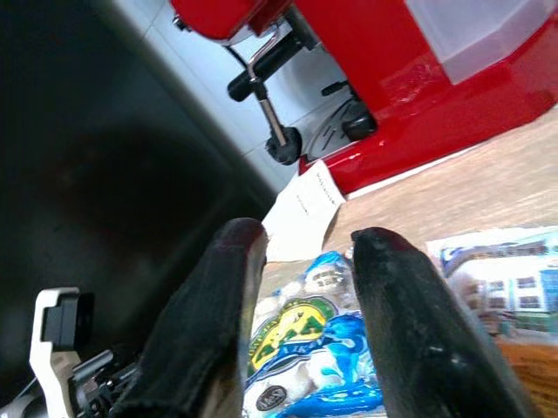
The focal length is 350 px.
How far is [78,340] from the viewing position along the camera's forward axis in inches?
9.68

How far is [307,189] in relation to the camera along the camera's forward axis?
1.214 feet

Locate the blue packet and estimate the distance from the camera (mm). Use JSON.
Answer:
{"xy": [305, 348], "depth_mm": 188}

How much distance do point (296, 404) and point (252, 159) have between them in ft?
2.021

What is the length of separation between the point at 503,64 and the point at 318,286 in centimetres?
19.9

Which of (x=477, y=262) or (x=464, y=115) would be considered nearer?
(x=477, y=262)

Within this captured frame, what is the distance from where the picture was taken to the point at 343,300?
21.5 centimetres

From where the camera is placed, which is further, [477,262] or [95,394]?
[95,394]

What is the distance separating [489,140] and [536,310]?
0.183 m

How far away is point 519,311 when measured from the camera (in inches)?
4.99

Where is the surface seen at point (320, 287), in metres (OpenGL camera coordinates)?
(0.028, -0.056, -0.232)

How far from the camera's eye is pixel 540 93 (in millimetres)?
248

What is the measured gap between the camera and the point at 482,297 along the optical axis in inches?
5.57

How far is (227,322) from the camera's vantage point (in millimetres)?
60

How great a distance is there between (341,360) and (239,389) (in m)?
0.120

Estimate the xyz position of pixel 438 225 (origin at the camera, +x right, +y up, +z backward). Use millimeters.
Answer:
(106, -15, -228)

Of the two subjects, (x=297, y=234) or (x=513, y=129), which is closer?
(x=513, y=129)

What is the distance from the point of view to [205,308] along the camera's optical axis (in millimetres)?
62
